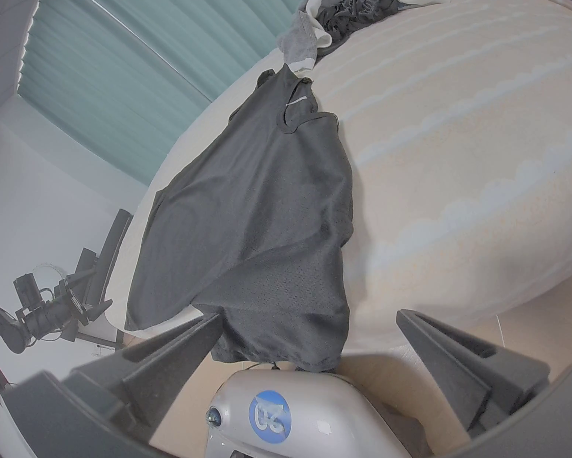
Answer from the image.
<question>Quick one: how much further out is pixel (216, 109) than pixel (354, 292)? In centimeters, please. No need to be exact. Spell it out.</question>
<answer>sixty-nine centimetres</answer>
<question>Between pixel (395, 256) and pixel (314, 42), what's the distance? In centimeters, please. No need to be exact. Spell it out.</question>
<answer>forty-five centimetres</answer>
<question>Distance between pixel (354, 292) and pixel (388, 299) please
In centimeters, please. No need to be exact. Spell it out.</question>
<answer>two centimetres</answer>
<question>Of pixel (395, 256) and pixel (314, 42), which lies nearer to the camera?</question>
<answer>pixel (395, 256)</answer>
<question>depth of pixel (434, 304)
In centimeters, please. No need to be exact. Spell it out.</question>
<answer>nine centimetres</answer>
